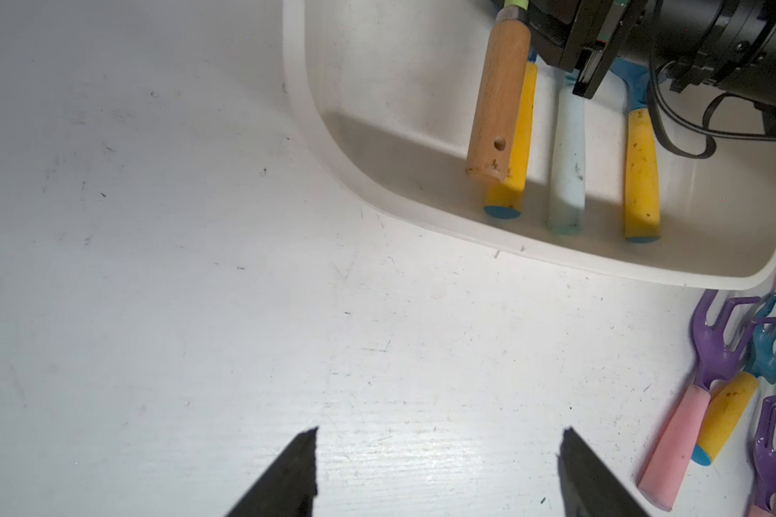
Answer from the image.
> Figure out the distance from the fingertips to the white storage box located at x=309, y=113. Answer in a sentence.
The straight-line distance between the gripper tips and the white storage box located at x=309, y=113 is 11.6 cm.
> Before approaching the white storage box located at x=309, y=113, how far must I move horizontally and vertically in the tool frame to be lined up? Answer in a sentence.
The alignment correction needed for the white storage box located at x=309, y=113 in gripper coordinates is 4.9 cm left and 6.7 cm up.
